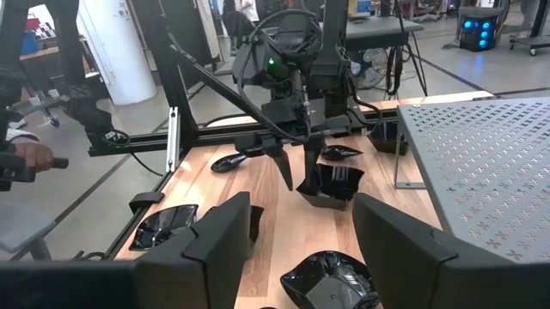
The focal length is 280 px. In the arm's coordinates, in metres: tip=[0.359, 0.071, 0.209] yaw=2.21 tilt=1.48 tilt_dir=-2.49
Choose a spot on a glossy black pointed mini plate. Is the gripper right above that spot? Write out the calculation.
Glossy black pointed mini plate: pixel (329, 281)
Spot straight below the gripper: below the picture
Error right in the picture: about 0.018 m
Error up in the picture: about 0.116 m
Picture right, in the arm's axes = (cos(yaw), sin(yaw)) = (cos(2.21), sin(2.21)) = (-0.597, 0.803)
Picture up, in the arm's axes = (-sin(yaw), cos(yaw)) = (-0.803, -0.597)
Move = error right * picture right + error up * picture up = 0.018 * (-0.597, 0.803) + 0.116 * (-0.803, -0.597) = (-0.104, -0.055) m
Target = tip + move = (0.359, 0.071) + (-0.104, -0.055) = (0.255, 0.016) m
Length of the move = sqrt((-0.104)^2 + (-0.055)^2) = 0.118 m
Lined up (within 0.02 m)? 0.118 >= 0.02, so no
